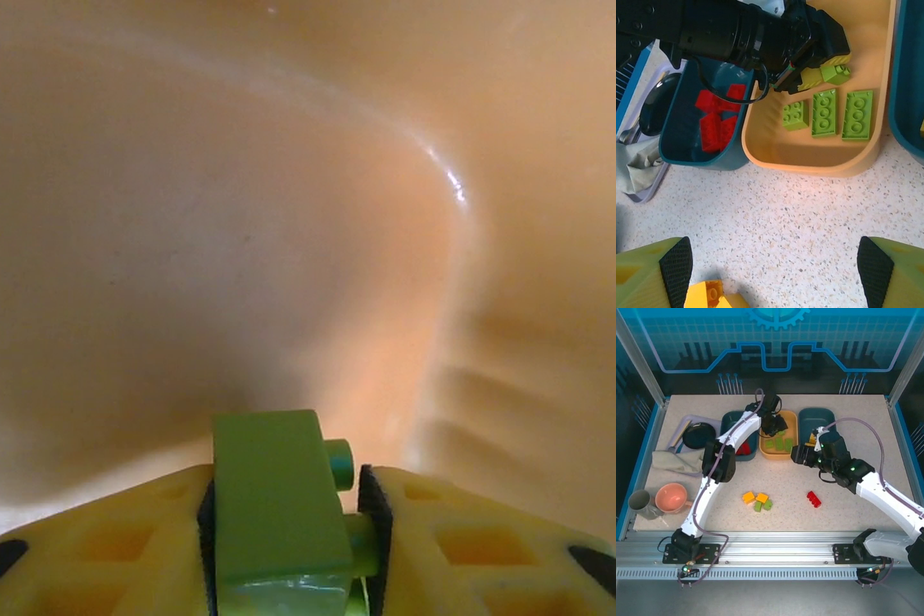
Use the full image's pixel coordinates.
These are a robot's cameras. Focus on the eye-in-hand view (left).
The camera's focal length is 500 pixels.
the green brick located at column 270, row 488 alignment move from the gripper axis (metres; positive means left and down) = (0.004, -0.011)
